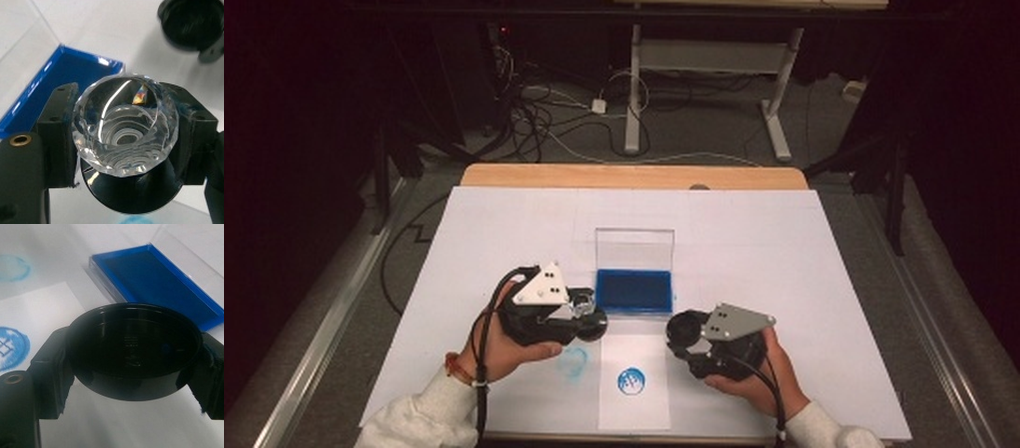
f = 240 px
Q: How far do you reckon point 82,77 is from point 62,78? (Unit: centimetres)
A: 2.3
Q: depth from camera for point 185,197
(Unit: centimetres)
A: 19.9
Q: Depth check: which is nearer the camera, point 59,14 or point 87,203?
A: point 87,203
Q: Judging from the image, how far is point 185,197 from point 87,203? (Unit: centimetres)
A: 8.4
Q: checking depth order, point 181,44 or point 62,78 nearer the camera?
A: point 181,44
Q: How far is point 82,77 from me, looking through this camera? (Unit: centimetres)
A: 25.9
